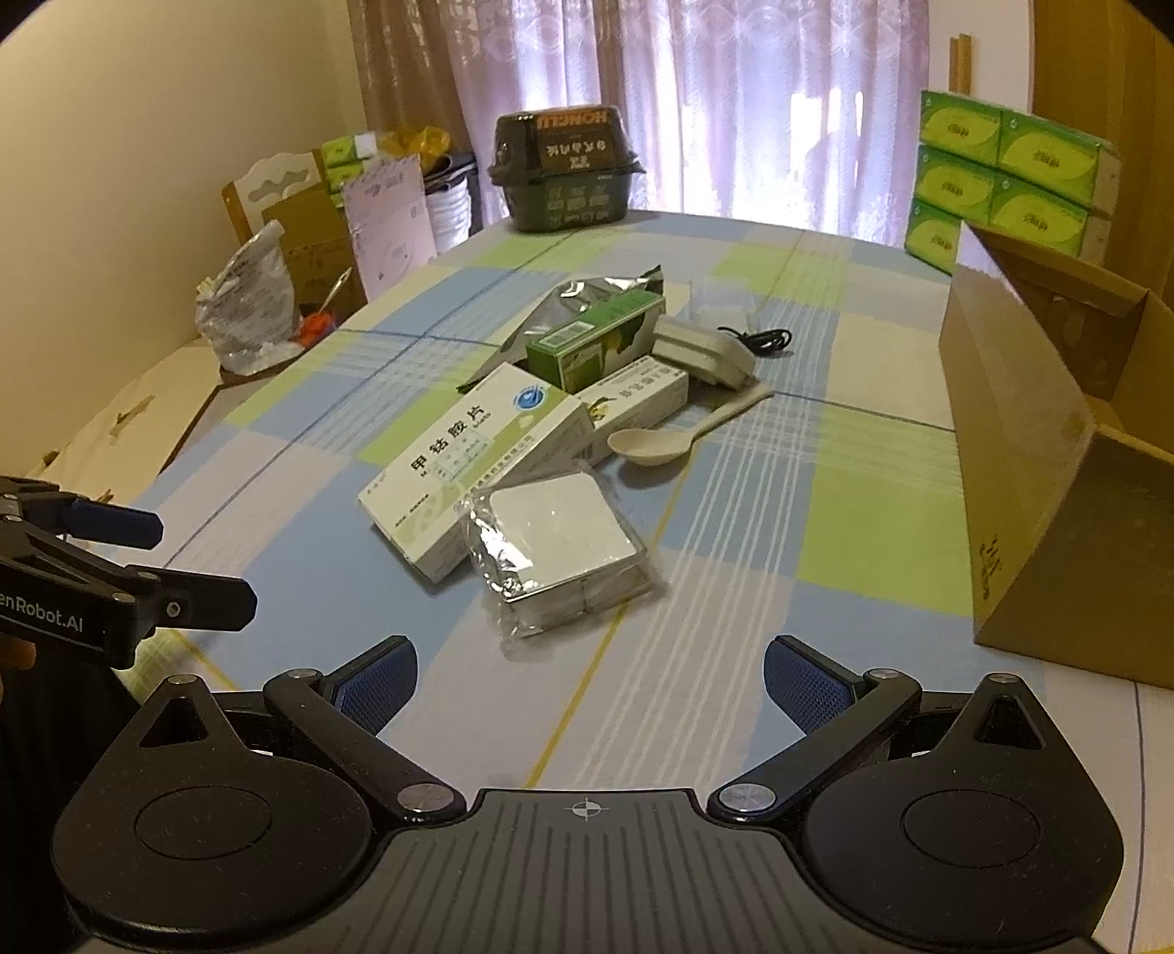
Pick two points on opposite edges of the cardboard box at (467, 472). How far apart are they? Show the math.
Physical span ≈ 11.9 cm
Edges: (392, 542), (559, 390)
Apparent span = √((559 - 392)² + (542 - 390)²) = 226 px
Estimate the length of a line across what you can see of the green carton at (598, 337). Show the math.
Physical span ≈ 4.8 cm
Edges: (583, 311), (616, 370)
Apparent span = √((616 - 583)² + (370 - 311)²) = 68 px
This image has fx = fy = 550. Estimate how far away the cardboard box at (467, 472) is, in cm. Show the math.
Distance = focal length · physical span / apparent span = 550 · 11.9 / 226 = 29.0 cm
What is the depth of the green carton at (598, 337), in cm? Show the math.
Distance = focal length · physical span / apparent span = 550 · 4.8 / 68 = 38.8 cm
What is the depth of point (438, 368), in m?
0.45
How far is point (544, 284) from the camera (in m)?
0.56
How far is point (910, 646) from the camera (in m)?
0.22
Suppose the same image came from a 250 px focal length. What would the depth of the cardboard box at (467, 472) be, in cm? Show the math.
Distance = focal length · physical span / apparent span = 250 · 11.9 / 226 = 13.2 cm
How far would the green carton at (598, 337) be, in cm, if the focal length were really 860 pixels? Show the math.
Distance = focal length · physical span / apparent span = 860 · 4.8 / 68 = 60.7 cm
